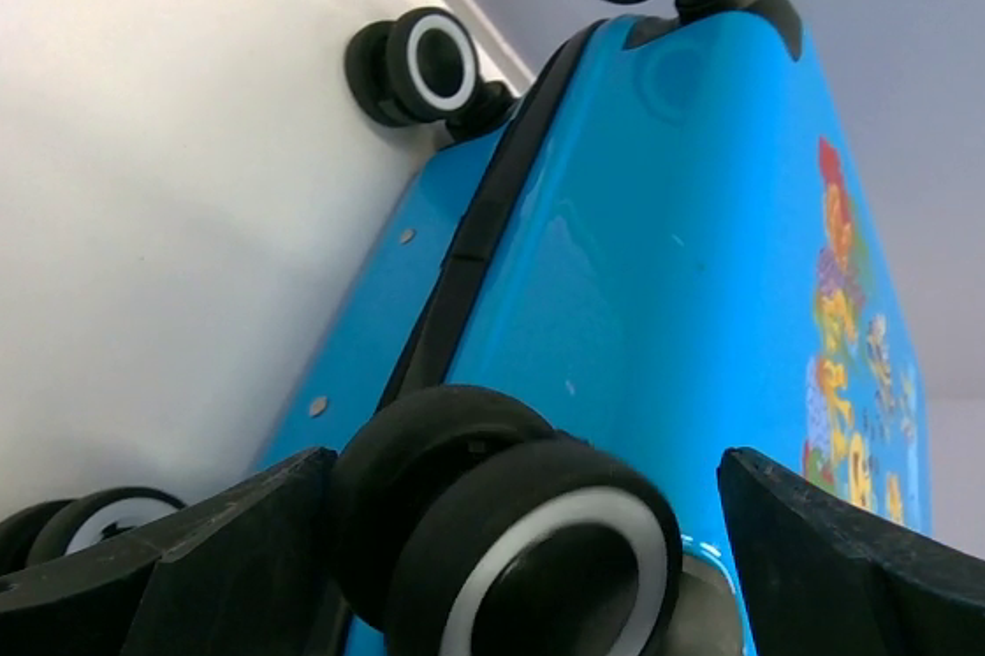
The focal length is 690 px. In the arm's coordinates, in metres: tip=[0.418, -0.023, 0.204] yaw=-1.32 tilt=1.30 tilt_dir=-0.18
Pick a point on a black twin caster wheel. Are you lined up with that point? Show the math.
Black twin caster wheel: pixel (414, 64)
Spot straight below the gripper: (117, 482)
Error right in the picture ≈ 0.096 m
Error up in the picture ≈ 0.210 m
Picture right, in the arm's axes = (cos(yaw), sin(yaw)) = (cos(-1.32), sin(-1.32)) = (0.248, -0.969)
Picture up, in the arm's axes = (-sin(yaw), cos(yaw)) = (0.969, 0.248)
Move = error right × picture right + error up × picture up = 0.096 × (0.248, -0.969) + 0.210 × (0.969, 0.248) = (0.227, -0.041) m
New position = tip + move = (0.418, -0.023) + (0.227, -0.041) = (0.645, -0.064) m
Distance to move = √(0.227² + (-0.041)²) = 0.231 m
Lined up (within 0.02 m)? 0.231 ≥ 0.02, so no
